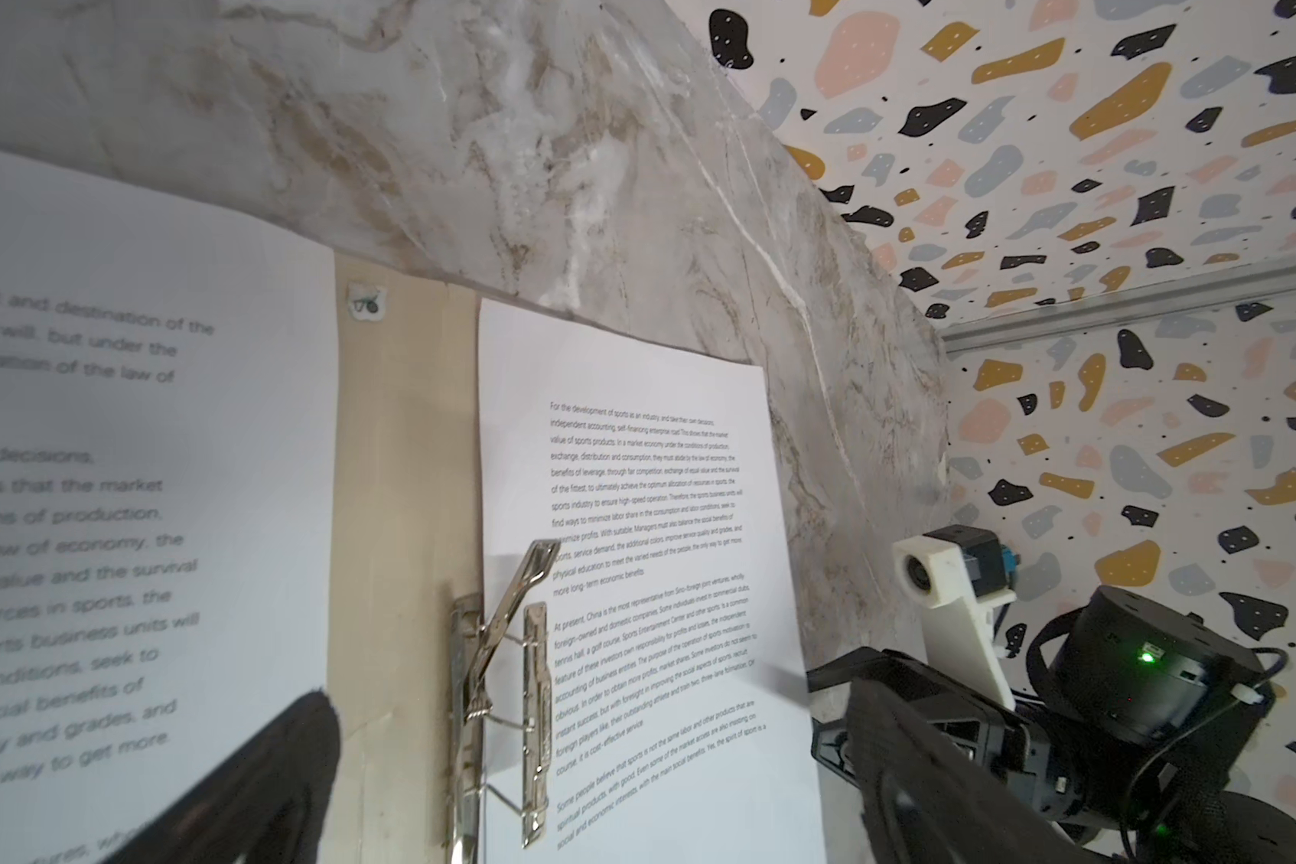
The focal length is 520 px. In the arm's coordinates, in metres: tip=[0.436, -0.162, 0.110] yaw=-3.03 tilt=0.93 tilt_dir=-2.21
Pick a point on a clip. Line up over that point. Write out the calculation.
Clip: at (535, 677)
Where the gripper would land: (379, 639)
Error right in the image ≈ 0.044 m
Error up in the image ≈ -0.014 m
Image right, in the arm's axes = (cos(yaw), sin(yaw)) = (cos(-3.03), sin(-3.03)) = (-0.994, -0.111)
Image up, in the arm's axes = (-sin(yaw), cos(yaw)) = (0.111, -0.994)
Move = error right * image right + error up * image up = 0.044 * (-0.994, -0.111) + (-0.014) * (0.111, -0.994) = (-0.045, 0.009) m
Target = tip + move = (0.436, -0.162) + (-0.045, 0.009) = (0.391, -0.153) m
Length of the move = sqrt((-0.045)^2 + 0.009^2) = 0.046 m
Lined up already (within 0.02 m)? 0.046 >= 0.02, so no
